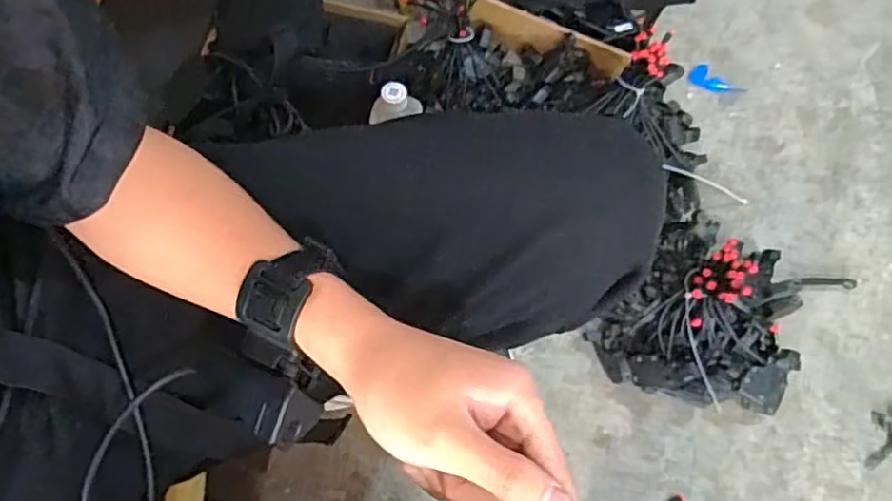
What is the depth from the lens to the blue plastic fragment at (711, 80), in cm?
98.0
